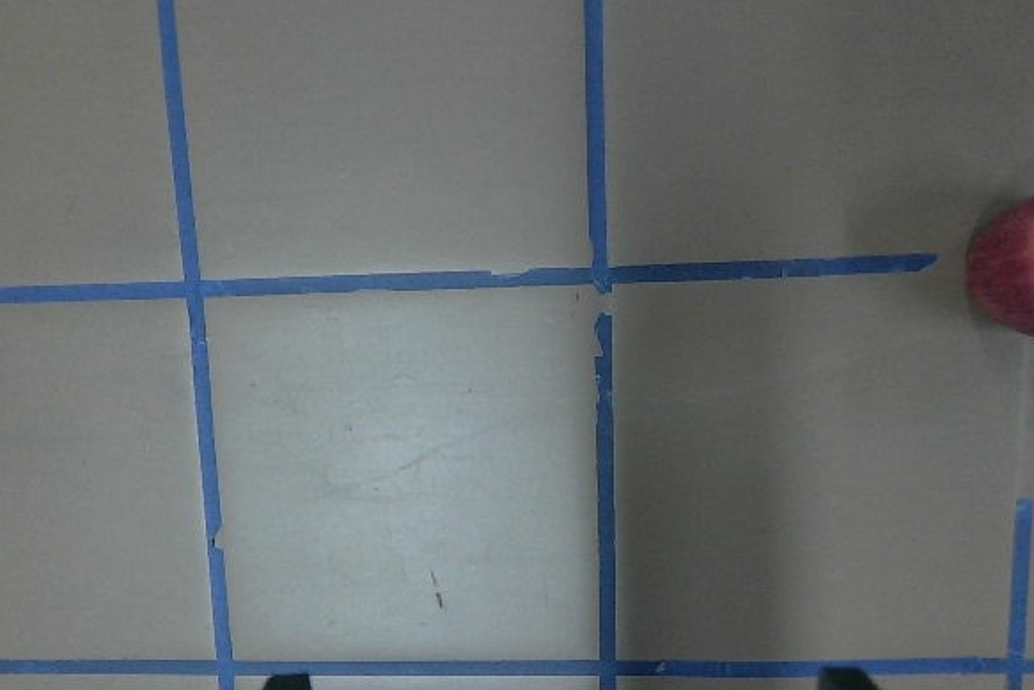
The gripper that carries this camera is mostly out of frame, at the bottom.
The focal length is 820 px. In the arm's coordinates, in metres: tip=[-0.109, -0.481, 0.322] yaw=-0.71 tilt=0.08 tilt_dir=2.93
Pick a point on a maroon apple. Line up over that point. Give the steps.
Maroon apple: at (1013, 256)
Going straight down, the gripper lands at: (558, 409)
Gap right in the image ≈ 0.231 m
Gap up in the image ≈ 0.086 m
Image right, in the arm's axes = (cos(yaw), sin(yaw)) = (cos(-0.71), sin(-0.71)) = (0.758, -0.652)
Image up, in the arm's axes = (-sin(yaw), cos(yaw)) = (0.652, 0.758)
Move = gap right * image right + gap up * image up = 0.231 * (0.758, -0.652) + 0.086 * (0.652, 0.758) = (0.231, -0.085) m
New position = tip + move = (-0.109, -0.481) + (0.231, -0.085) = (0.122, -0.566) m
Length of the move = sqrt(0.231^2 + (-0.085)^2) = 0.246 m
Lined up before the move (within 0.02 m)? 0.246 >= 0.02, so no
